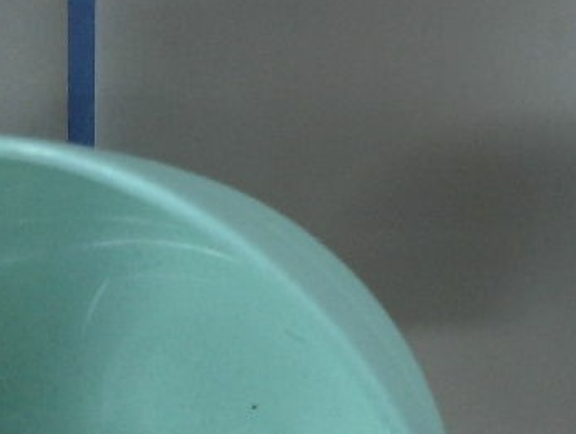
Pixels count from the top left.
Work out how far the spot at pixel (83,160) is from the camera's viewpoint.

14.0 centimeters.

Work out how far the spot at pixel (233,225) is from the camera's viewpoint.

13.3 centimeters.

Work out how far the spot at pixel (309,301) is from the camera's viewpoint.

12.3 centimeters.

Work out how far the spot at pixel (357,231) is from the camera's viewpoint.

28.3 centimeters.

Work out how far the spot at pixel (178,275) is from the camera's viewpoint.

17.8 centimeters.

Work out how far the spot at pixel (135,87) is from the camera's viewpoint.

28.5 centimeters.

